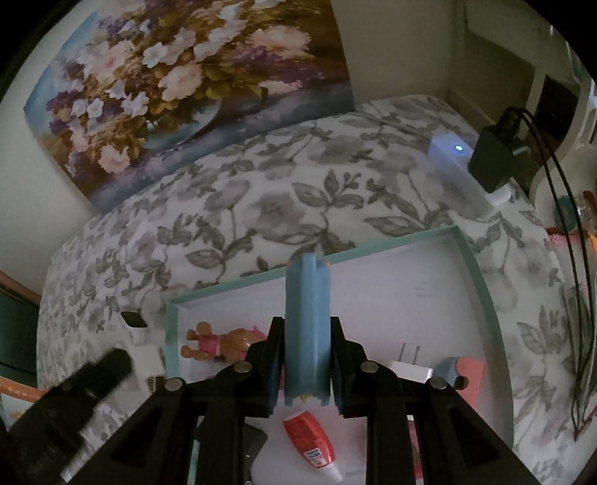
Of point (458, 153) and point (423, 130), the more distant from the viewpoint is point (423, 130).
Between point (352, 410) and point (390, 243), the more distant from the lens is point (390, 243).
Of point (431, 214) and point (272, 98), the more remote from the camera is point (272, 98).
